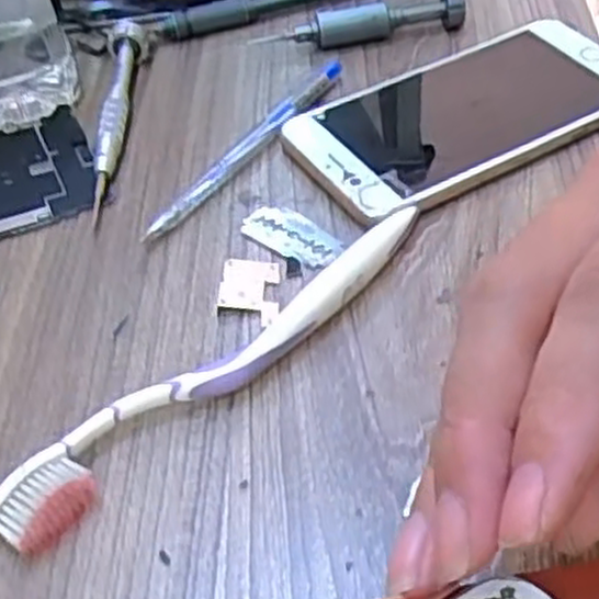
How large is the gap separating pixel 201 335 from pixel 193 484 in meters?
0.062

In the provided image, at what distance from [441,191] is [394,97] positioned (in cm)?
6.8

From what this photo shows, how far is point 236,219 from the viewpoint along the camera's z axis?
34.2 cm

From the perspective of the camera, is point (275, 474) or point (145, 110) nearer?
point (275, 474)

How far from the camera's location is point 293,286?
315 millimetres

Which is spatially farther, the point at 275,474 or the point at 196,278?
the point at 196,278

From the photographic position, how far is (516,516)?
14.8 cm

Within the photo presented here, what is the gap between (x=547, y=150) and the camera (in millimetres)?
352

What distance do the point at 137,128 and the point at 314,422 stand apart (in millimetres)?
183

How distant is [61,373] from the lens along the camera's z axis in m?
0.296

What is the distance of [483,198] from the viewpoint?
33.9 cm

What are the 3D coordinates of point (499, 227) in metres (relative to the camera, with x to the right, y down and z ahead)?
(0.077, -0.028, 0.327)

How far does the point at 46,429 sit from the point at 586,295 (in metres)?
0.185

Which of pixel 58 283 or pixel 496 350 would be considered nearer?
pixel 496 350

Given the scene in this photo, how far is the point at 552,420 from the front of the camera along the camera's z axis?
153 mm

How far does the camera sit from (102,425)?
0.876ft

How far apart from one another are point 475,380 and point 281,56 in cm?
29.3

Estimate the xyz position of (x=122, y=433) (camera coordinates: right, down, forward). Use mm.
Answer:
(-56, 43, 274)

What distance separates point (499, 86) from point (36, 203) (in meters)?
0.208

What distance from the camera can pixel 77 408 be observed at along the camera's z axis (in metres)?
0.285

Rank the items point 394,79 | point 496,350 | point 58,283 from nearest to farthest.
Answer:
point 496,350 < point 58,283 < point 394,79

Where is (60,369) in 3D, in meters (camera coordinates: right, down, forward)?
(-0.081, 0.024, 0.297)

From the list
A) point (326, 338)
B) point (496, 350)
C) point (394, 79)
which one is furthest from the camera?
point (394, 79)
